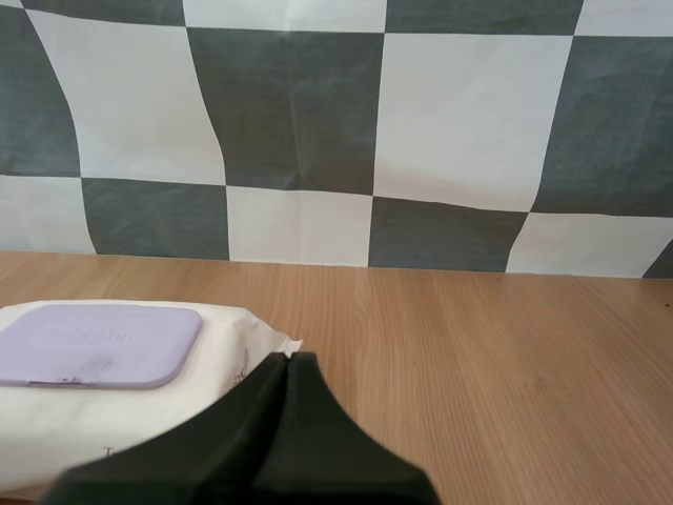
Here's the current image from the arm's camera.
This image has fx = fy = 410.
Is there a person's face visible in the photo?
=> No, there is no face visible in the photo.
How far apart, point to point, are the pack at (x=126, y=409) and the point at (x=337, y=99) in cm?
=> It comes to 28 cm.
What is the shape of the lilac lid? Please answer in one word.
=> Rectangular
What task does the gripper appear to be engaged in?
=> The gripper appears to be approaching a white pack of wipes on the table.
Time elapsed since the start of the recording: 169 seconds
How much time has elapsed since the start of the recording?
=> 169 seconds
